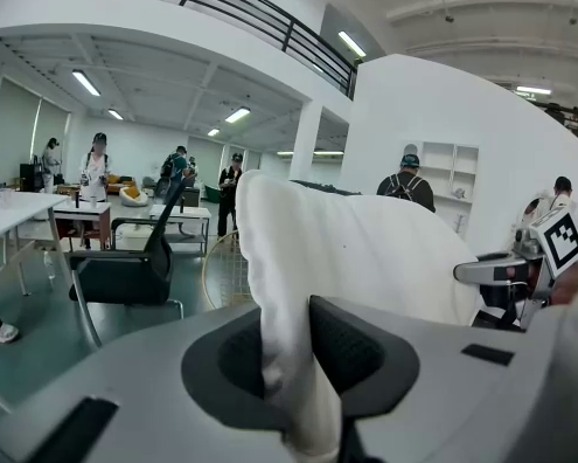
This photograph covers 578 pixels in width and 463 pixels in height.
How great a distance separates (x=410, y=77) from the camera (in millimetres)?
1715

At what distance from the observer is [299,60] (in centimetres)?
197.9

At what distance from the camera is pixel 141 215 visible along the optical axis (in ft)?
11.89

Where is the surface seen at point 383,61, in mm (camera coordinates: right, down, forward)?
(1655, -2908, 1992)

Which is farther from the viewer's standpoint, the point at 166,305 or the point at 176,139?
the point at 176,139

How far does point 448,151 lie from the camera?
4.981 feet

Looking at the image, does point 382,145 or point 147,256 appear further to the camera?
point 382,145

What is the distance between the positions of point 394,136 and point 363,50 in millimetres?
3932

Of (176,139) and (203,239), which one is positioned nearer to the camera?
(203,239)

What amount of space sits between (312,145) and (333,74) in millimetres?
1558

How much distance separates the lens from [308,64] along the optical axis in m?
2.08

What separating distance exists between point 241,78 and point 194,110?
210.6 centimetres

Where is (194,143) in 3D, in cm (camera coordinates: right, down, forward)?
(-320.9, -287.5, 505.7)

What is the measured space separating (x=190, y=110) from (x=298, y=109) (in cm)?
277.5

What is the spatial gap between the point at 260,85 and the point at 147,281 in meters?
3.14

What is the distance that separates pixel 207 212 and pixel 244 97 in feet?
8.23

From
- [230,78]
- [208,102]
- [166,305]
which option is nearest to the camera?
[166,305]

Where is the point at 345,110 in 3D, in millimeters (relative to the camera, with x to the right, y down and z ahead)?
(994, -2120, 2590)

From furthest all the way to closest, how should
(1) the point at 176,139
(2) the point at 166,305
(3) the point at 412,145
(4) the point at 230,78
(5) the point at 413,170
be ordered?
1. (1) the point at 176,139
2. (4) the point at 230,78
3. (3) the point at 412,145
4. (5) the point at 413,170
5. (2) the point at 166,305

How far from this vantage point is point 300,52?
1903mm

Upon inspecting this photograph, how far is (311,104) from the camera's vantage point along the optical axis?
220.9cm

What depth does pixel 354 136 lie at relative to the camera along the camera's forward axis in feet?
8.77

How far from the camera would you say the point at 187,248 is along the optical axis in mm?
2216
